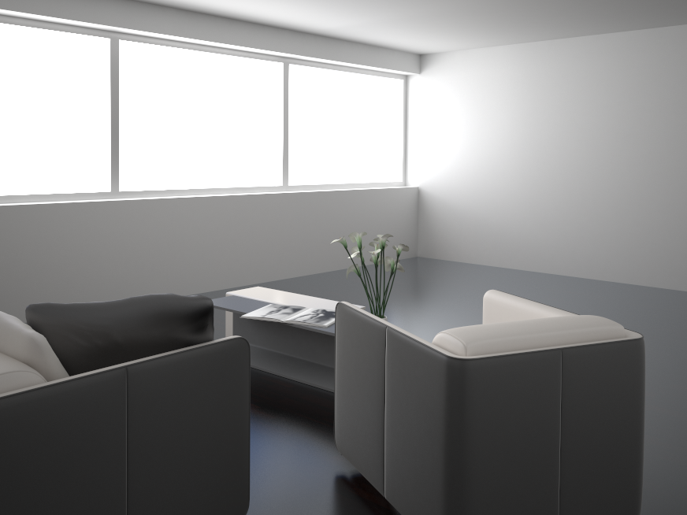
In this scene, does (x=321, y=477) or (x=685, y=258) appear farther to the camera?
(x=685, y=258)

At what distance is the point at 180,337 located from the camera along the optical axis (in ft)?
7.04

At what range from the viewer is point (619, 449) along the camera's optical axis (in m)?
2.32

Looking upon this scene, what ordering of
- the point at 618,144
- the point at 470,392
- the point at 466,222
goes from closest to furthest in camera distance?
1. the point at 470,392
2. the point at 618,144
3. the point at 466,222

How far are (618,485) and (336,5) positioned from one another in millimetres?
4385

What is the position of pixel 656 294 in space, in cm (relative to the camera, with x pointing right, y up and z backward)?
(288, -33, -649)

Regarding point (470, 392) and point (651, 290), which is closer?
point (470, 392)

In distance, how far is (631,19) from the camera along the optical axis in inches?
240

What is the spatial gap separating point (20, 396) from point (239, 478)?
84 centimetres

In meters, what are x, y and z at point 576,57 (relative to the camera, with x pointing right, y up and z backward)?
(2.42, 2.08, -7.04)

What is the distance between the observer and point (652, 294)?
6.46 meters

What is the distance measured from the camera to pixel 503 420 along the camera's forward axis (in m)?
2.13

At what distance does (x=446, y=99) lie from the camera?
8.16m

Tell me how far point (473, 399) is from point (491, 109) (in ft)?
20.4

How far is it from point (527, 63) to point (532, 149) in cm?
94

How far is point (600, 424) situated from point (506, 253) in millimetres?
5708

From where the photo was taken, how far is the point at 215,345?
2.20 meters

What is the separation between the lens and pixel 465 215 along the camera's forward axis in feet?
26.8

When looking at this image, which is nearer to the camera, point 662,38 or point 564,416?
point 564,416

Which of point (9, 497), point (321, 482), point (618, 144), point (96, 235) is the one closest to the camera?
point (9, 497)

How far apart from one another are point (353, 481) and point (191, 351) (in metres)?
0.99

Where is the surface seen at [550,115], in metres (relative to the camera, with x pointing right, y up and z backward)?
(2.21, 1.52, -7.31)

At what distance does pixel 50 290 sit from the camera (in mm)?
5262
